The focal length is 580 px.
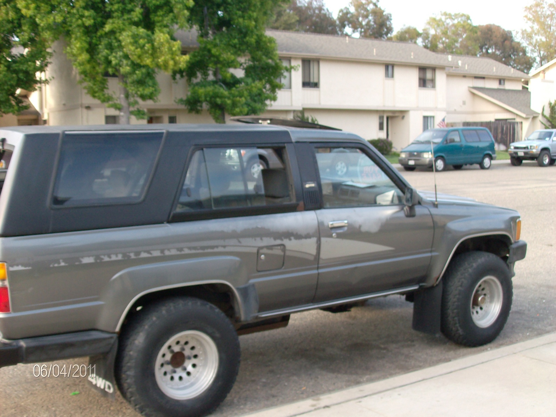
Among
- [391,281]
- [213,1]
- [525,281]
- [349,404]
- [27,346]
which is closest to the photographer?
[27,346]

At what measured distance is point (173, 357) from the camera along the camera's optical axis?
3.85 meters

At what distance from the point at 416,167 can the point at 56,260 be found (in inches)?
964

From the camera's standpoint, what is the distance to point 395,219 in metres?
4.80

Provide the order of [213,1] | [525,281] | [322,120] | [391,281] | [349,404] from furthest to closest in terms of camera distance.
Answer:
[322,120]
[213,1]
[525,281]
[391,281]
[349,404]

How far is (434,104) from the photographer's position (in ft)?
129

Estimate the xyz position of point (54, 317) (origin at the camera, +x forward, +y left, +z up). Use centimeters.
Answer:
(342, 131, -64)

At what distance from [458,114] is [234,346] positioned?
43294 millimetres

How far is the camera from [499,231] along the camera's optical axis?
17.5ft

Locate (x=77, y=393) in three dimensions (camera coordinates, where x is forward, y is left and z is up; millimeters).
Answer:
(4418, 1514, -1401)

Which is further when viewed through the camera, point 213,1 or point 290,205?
point 213,1

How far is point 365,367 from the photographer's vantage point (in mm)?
5020

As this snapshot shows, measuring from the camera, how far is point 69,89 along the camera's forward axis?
2703 cm

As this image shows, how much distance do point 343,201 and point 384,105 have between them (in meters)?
33.5

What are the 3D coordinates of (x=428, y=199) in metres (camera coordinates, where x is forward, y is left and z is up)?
(5.10, -1.31, 0.08)

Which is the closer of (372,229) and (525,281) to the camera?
(372,229)

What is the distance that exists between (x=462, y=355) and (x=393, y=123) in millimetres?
35374

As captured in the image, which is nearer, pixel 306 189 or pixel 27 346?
pixel 27 346

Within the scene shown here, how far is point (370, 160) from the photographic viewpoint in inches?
193

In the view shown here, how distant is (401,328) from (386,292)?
1.30 metres

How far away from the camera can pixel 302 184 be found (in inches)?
174

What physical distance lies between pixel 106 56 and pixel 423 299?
1869cm

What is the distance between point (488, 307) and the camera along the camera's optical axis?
546cm
